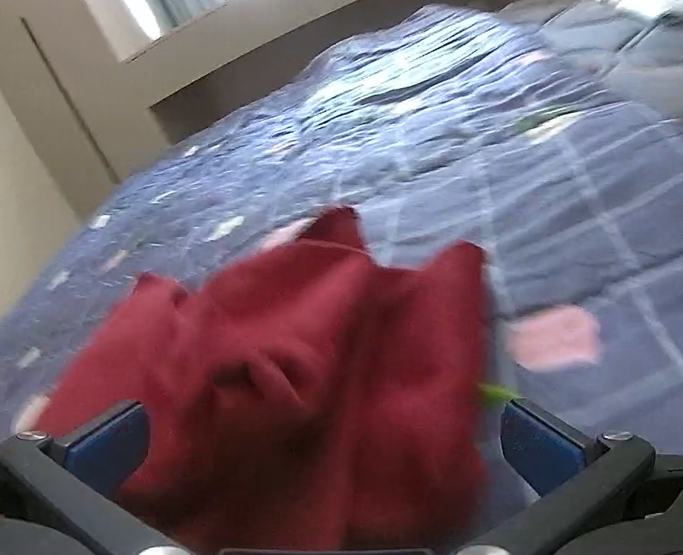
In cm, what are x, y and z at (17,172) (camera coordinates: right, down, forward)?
(-126.1, -41.0, 182.7)

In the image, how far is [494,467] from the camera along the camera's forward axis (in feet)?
0.57

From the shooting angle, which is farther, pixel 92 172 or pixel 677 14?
pixel 92 172

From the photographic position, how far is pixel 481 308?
0.24 metres

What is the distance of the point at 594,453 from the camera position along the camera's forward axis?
92 mm

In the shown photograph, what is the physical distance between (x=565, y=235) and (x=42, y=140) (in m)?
2.18

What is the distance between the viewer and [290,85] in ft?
4.26

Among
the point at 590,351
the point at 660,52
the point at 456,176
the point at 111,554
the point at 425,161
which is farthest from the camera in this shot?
the point at 660,52

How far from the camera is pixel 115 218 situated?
979 millimetres

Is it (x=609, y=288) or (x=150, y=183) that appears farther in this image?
(x=150, y=183)

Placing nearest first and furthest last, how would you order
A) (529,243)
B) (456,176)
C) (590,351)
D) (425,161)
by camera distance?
(590,351), (529,243), (456,176), (425,161)

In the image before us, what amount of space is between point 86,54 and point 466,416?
6.747ft

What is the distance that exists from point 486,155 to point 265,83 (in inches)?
69.04

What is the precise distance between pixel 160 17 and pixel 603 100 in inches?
85.72

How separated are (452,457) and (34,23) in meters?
2.19

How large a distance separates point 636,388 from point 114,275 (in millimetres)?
638

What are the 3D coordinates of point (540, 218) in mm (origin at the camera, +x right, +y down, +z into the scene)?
(121, -35, 315)

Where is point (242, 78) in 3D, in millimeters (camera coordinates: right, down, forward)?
(-383, -777, 2005)

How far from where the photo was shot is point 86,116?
1.88 metres

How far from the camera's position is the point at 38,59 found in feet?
5.75

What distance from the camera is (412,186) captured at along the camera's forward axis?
1.455 feet

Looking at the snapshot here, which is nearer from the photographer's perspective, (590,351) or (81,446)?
(81,446)

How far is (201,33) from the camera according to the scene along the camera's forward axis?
1720mm
